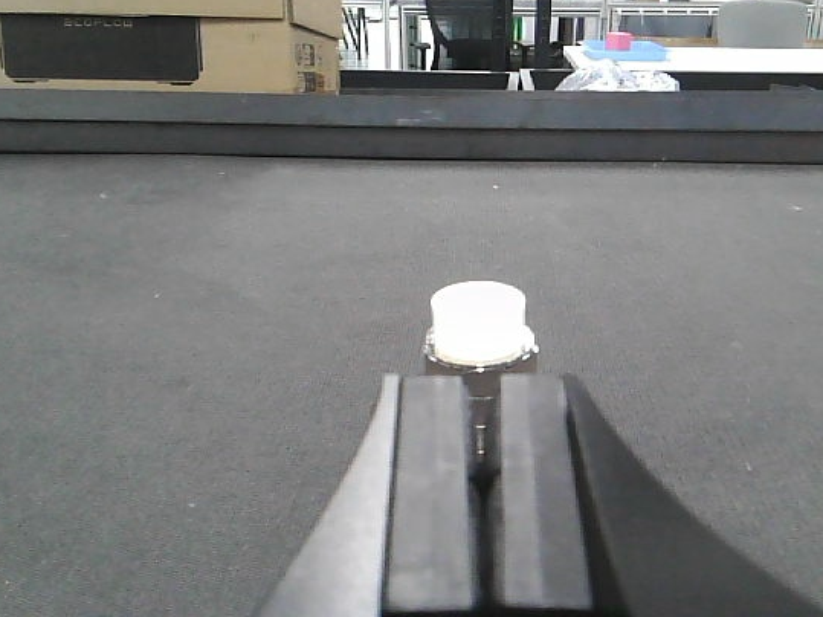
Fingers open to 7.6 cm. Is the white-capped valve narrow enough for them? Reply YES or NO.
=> YES
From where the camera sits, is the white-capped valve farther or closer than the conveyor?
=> closer
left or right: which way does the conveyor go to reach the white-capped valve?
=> right
